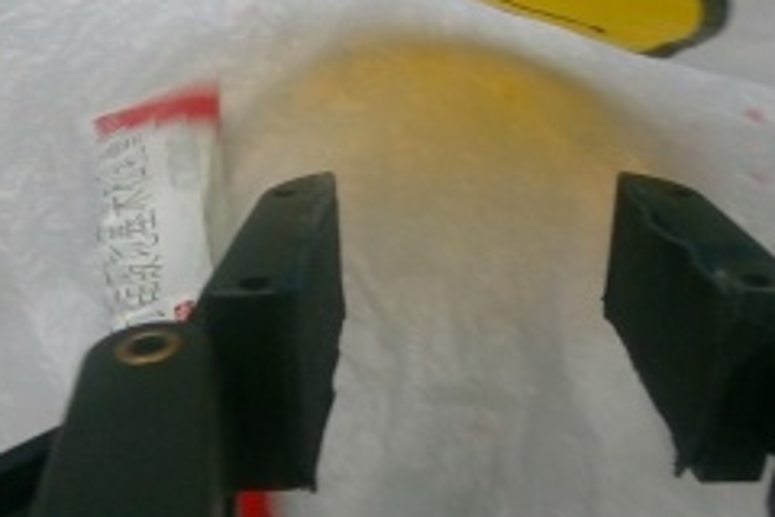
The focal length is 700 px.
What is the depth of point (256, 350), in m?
0.077
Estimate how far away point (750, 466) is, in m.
0.080
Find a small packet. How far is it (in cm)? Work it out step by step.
Position in the image: (153, 221)
Endpoints: (105, 208), (208, 202)
Span in pixels = sqrt((208 - 105)^2 + (208 - 202)^2) = 103 px
Actual span ≈ 2.1 cm
Depth = focal length * actual span / span in pixels = 700 * 2.1 / 103 = 14.3 cm
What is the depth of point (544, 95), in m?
0.192
